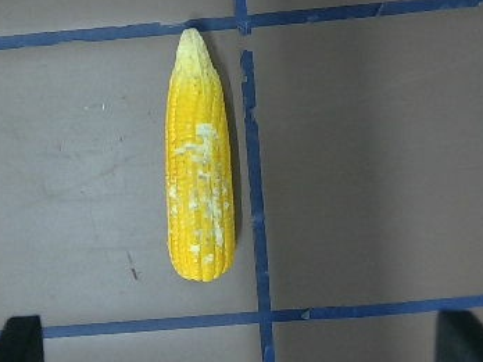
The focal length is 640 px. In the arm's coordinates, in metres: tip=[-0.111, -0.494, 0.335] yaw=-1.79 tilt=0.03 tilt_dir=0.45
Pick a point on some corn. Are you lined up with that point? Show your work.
Corn: pixel (197, 136)
Going straight down, the gripper lands at: (214, 144)
Error right in the image ≈ -0.012 m
Error up in the image ≈ 0.006 m
Image right, in the arm's axes = (cos(yaw), sin(yaw)) = (cos(-1.79), sin(-1.79)) = (-0.217, -0.976)
Image up, in the arm's axes = (-sin(yaw), cos(yaw)) = (0.976, -0.217)
Move = error right × image right + error up × image up = -0.012 × (-0.217, -0.976) + 0.006 × (0.976, -0.217) = (0.008, 0.010) m
New position = tip + move = (-0.111, -0.494) + (0.008, 0.010) = (-0.103, -0.484) m
Distance to move = √(0.008² + 0.010²) = 0.013 m
Lined up (within 0.02 m)? 0.013 < 0.02, so yes
